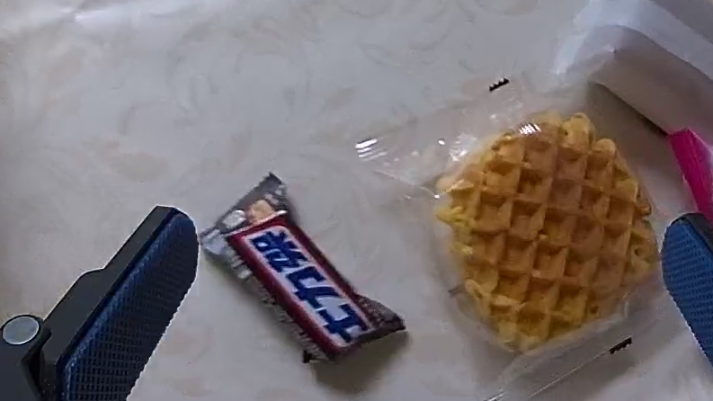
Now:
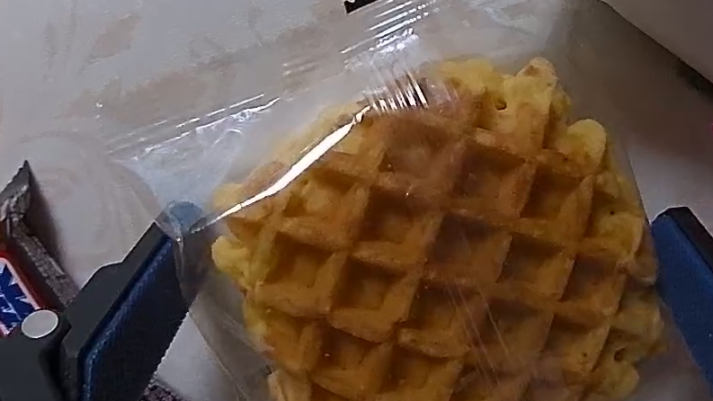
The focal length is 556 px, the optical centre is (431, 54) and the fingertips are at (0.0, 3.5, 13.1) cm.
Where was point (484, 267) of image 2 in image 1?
[571, 202]
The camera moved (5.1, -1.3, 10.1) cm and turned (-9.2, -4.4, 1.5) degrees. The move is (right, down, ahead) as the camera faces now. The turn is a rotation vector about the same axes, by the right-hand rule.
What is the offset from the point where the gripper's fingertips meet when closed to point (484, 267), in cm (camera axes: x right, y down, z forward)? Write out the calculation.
Match in image 1: (571, 202)
Lens distortion: small
Without the rotation = (571, 202) rotated by (9.2, 4.4, -1.5) degrees = (615, 108)
Parallax in y = 108 - 267 = -159 px
Pixels from centre = 108 - 54 = 54 px
Depth = (focal length * move down - pixels from centre * move ahead) / parallax = (556 * (-1.3) - 54 * 10.1) / (-159) = (-722.8 - 545.4) / (-159) = -1268.2 / (-159) = 8.0 cm
Right of the camera = (x - centre x) * depth / focal length = (484 - 431) * 8.0 / 556 = 0.8 cm
Down from the camera = (y - centre y) * depth / focal length = (267 - 54) * 8.0 / 556 = 3.1 cm
Offset = (right, down, depth) - fingertips = (0.8, 3.1, 8.0) - (0.0, 3.5, 13.1) = (0.8, -0.4, -5.1) cm
Is that point where the fingertips would close? maybe
